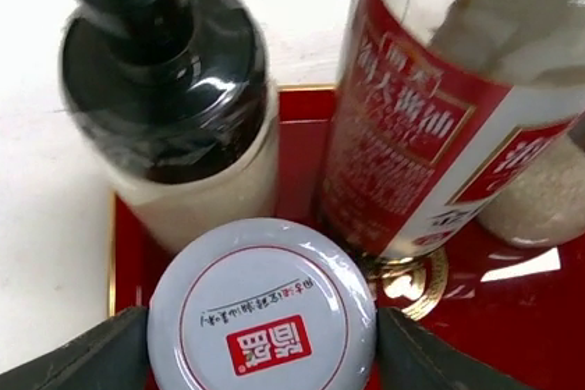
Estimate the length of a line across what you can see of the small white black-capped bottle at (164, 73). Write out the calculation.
Actual size ≈ 5.5 cm
Edges: (70, 111), (260, 36)
Size in the image = sqrt((260 - 70)^2 + (111 - 36)^2) = 204 px
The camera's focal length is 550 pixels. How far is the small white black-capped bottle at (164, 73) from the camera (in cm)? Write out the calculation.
Distance = focal length * actual size / size in the image = 550 * 5.5 / 204 = 14.8 cm
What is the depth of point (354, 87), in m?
0.133
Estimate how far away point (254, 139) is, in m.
0.161
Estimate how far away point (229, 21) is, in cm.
14.2
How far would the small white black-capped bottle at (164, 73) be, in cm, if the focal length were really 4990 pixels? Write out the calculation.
Distance = focal length * actual size / size in the image = 4990 * 5.5 / 204 = 134.5 cm
